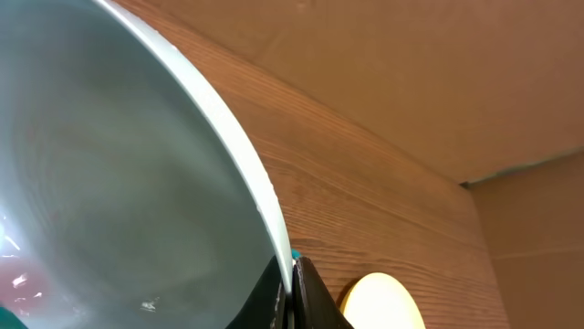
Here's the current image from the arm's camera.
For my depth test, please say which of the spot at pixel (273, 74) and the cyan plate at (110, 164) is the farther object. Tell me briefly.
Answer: Looks like the spot at pixel (273, 74).
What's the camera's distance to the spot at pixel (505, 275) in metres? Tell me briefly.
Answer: Roughly 0.694 m.
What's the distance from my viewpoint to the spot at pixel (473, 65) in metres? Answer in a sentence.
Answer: It's roughly 0.459 m from the lens.
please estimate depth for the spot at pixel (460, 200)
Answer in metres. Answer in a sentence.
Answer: That's 0.740 m.
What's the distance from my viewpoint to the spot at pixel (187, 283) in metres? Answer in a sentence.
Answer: Its depth is about 0.123 m.
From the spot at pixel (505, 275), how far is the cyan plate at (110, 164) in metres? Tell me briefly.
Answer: ~0.864 m
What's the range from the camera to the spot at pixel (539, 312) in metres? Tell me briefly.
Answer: Close to 0.636 m.
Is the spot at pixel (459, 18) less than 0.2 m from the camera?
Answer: No.
